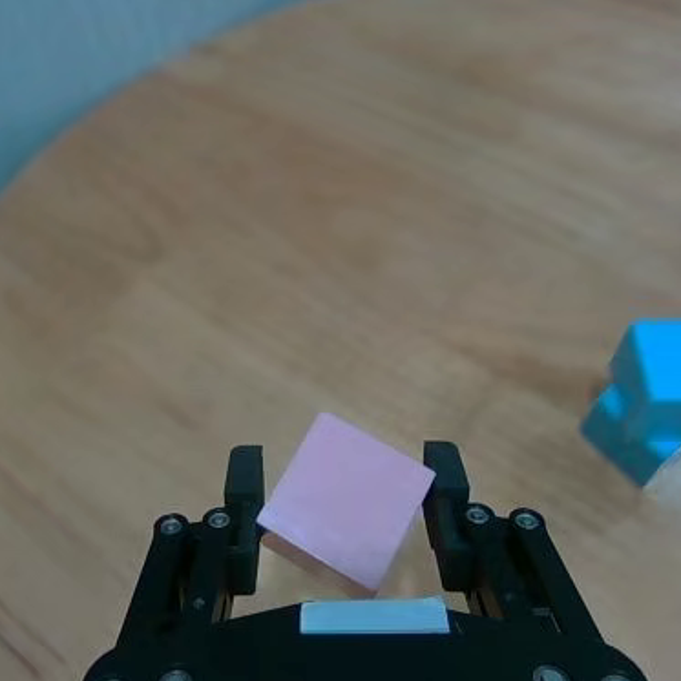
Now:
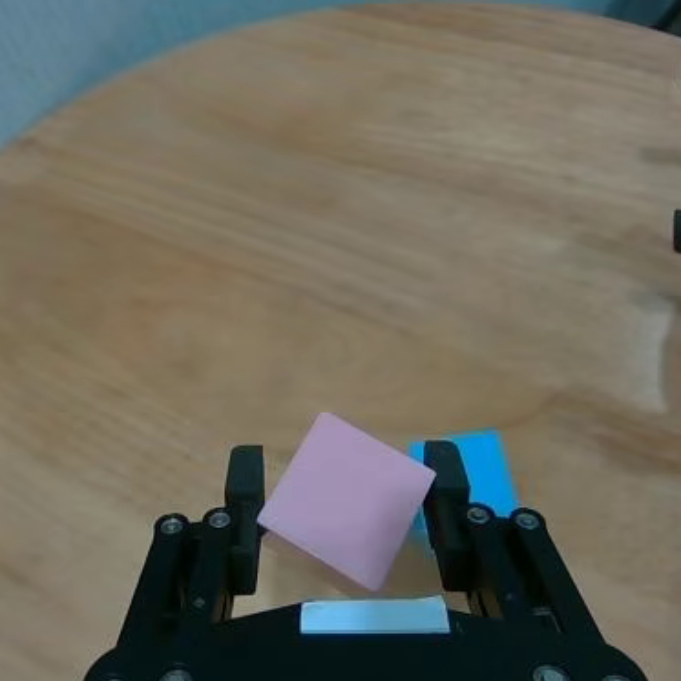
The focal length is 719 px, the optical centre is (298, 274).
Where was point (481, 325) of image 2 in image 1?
[663, 262]
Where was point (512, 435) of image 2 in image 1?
out of view
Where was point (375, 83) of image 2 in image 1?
[559, 38]
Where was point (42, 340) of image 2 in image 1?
[219, 218]
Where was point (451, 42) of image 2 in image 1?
[638, 13]
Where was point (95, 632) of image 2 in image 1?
hidden
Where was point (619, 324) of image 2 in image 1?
out of view
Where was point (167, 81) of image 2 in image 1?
[350, 12]
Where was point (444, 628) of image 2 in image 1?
on the gripper
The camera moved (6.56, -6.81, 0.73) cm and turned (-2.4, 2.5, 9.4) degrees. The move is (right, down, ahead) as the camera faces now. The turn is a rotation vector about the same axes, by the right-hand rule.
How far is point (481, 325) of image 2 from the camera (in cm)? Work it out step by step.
Match in image 1: (663, 262)
Lens distortion: small
Without the rotation = (663, 262) rotated by (2.4, -2.5, -9.4) degrees = (616, 177)
Parallax in y = 177 - 325 = -148 px
Pixels from centre = 177 - 274 = -97 px
Depth = (focal length * move down - pixels from centre * move ahead) / parallax = (719 * (-6.81) - (-97) * 0.73) / (-148) = (-4896.39 - (-70.81)) / (-148) = -4825.58 / (-148) = 32.6 cm
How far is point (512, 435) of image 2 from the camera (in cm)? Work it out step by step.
Match in image 1: out of view, so can't triangulate
Estimated depth: about 29.4 cm
